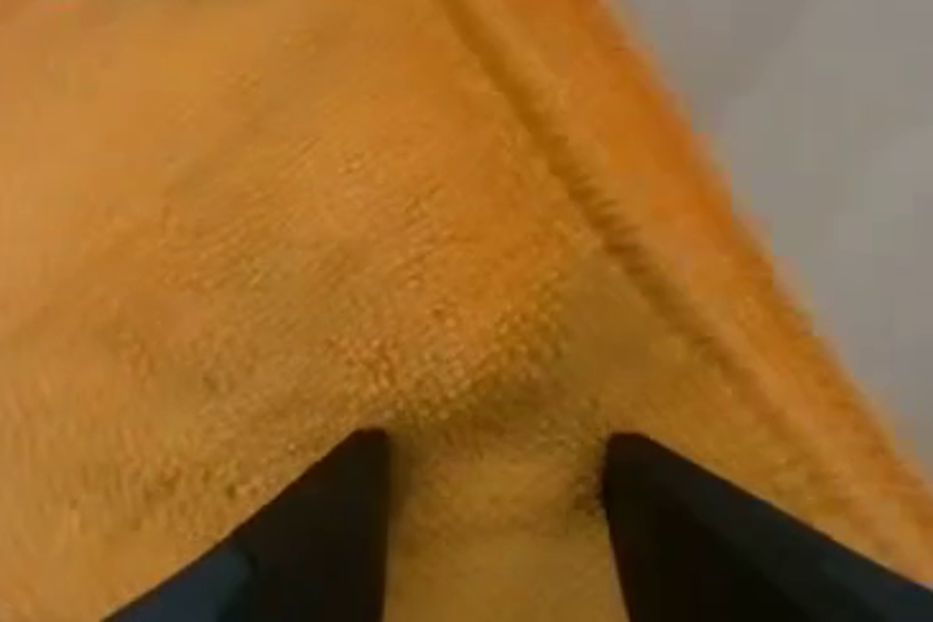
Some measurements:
To bring the tool in line with the cloth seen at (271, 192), nudge it left.
Along where the gripper points, the separation between its tips and the cloth is 2.0 cm.
To point right at the cloth, the image-frame shift for the gripper is up.
